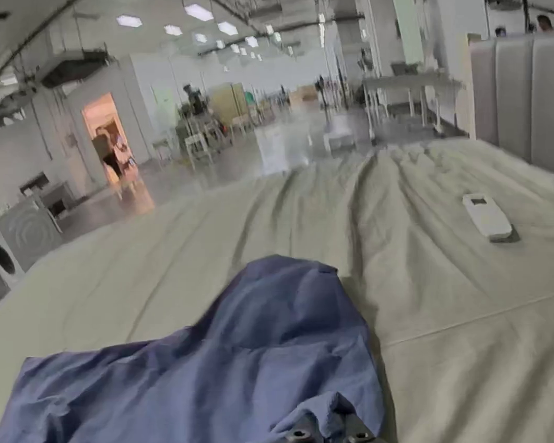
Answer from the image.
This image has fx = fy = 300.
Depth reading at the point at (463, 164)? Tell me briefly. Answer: 642 mm, roughly.
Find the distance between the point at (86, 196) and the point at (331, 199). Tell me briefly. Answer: I get 7837 mm.
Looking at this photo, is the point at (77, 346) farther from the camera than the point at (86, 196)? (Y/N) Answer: N
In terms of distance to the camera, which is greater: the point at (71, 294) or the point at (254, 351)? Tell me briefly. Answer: The farther one is the point at (71, 294).
